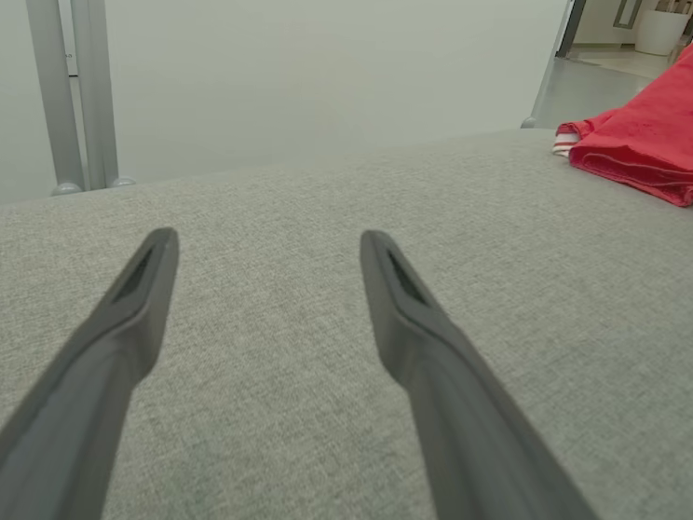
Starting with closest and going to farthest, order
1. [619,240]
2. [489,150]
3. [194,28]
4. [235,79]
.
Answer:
[619,240] → [489,150] → [194,28] → [235,79]

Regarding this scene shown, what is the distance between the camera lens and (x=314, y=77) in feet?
2.262

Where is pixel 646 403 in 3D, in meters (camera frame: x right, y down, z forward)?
(0.107, 0.051, 0.188)

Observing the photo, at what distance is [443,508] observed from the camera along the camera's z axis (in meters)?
0.073

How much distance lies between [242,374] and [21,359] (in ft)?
0.255

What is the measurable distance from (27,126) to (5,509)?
1.903 feet

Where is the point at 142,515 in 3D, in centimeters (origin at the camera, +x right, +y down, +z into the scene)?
(-5.2, 6.6, 11.3)

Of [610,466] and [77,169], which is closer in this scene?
[610,466]

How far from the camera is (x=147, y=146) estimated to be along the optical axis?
575 millimetres

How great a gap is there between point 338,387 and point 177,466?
0.195 ft

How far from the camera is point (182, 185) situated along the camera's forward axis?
11.19 inches

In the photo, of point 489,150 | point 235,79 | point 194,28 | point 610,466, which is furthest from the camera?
point 235,79

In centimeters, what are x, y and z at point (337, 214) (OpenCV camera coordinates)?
(-0.5, -2.7, 27.3)

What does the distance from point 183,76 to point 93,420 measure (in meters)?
0.589

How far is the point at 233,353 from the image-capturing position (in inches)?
6.48

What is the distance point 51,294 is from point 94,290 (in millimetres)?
17

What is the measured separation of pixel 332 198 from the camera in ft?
0.975

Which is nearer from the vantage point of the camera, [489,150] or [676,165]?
[676,165]

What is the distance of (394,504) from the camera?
13.3 cm

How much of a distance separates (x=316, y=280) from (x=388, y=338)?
0.120 m

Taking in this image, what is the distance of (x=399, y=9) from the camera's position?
2.379 feet

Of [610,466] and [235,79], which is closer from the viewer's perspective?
[610,466]

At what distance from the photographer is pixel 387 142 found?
2.839 ft
